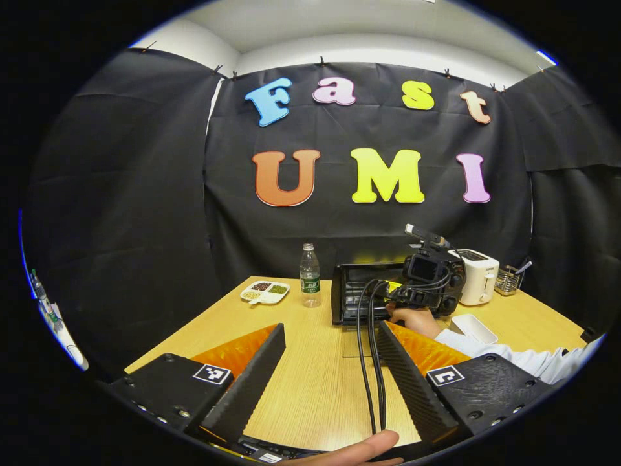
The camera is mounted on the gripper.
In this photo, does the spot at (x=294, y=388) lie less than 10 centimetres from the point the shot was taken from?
no

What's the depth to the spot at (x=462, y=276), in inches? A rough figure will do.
15 inches

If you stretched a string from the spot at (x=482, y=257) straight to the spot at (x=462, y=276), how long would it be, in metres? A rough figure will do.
0.19 metres

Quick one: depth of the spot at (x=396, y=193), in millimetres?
837 millimetres

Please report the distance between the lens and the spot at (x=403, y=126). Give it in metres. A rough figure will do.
0.79 metres

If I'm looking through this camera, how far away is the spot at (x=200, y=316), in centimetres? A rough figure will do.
48 centimetres

